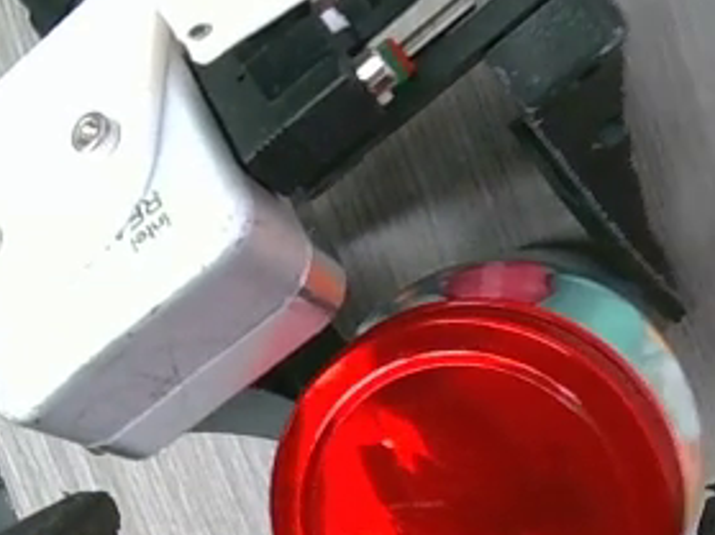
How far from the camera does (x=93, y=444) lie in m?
0.13

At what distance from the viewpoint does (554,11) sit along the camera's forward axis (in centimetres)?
16.0

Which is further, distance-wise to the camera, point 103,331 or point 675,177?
point 675,177

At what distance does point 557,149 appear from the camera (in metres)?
0.19

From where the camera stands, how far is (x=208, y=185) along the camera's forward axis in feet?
0.38

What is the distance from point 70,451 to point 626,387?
220mm

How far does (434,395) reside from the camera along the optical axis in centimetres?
14.4

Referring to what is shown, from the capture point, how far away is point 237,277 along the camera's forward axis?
0.379 feet

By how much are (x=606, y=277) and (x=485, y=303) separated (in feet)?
0.30

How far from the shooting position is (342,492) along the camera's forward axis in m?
0.15

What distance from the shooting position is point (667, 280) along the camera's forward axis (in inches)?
9.35

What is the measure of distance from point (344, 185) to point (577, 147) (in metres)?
0.10

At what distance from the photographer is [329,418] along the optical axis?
0.15 m

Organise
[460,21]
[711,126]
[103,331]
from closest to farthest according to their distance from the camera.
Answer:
[103,331] → [460,21] → [711,126]

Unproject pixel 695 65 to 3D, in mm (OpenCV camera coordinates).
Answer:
(87, -51, 260)

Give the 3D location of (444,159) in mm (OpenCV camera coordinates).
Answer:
(24, -29, 279)

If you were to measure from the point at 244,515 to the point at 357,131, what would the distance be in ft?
0.67

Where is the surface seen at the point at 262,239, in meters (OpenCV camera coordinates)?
(-0.010, -0.003, 0.115)

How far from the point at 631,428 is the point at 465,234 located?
0.14 m

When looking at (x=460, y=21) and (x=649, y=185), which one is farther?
(x=649, y=185)

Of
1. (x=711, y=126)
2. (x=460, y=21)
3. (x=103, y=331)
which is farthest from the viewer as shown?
(x=711, y=126)

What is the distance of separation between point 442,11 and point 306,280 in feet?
0.21

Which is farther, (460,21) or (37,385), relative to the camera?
(460,21)
